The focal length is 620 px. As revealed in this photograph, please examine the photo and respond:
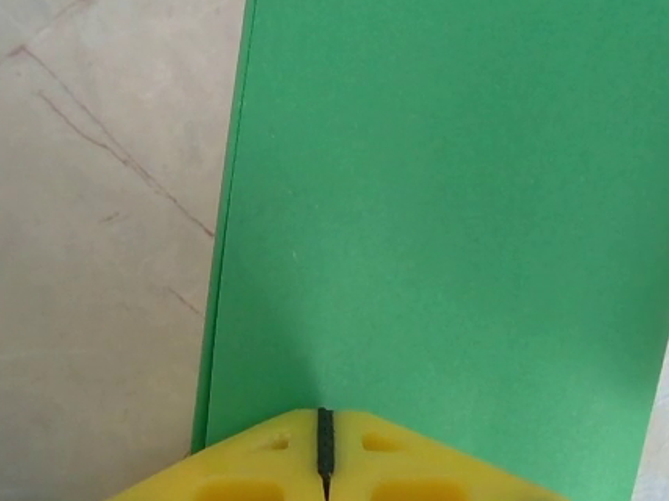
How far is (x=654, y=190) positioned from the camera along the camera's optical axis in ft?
0.545

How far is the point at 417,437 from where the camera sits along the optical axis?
0.081 m

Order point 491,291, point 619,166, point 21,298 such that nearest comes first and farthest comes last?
point 21,298 → point 491,291 → point 619,166

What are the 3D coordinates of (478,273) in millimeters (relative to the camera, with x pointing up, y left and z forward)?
(-4, -27, 116)

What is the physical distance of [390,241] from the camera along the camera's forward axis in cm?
9.8

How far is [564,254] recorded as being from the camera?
0.139m

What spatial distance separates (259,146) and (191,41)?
0.051 ft

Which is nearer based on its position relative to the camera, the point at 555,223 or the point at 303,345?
the point at 303,345

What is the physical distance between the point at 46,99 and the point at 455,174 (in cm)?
6.7

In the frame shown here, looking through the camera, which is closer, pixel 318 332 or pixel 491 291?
pixel 318 332

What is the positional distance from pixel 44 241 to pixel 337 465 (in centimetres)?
4.1

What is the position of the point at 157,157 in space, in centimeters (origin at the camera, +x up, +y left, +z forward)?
(1.1, 2.0, 6.9)

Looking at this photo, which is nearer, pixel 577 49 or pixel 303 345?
pixel 303 345

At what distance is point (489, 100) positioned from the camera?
0.352 ft

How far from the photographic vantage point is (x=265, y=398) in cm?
8.8

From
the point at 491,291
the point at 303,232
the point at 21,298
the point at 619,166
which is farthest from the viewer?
the point at 619,166

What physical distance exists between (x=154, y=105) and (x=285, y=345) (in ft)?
0.127

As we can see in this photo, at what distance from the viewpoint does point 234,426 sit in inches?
3.37

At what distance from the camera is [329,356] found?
95 mm

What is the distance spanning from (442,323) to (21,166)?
0.076m

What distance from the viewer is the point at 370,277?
97mm

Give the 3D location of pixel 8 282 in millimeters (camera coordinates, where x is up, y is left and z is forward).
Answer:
(-3, 33, 62)

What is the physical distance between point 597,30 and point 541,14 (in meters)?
0.023
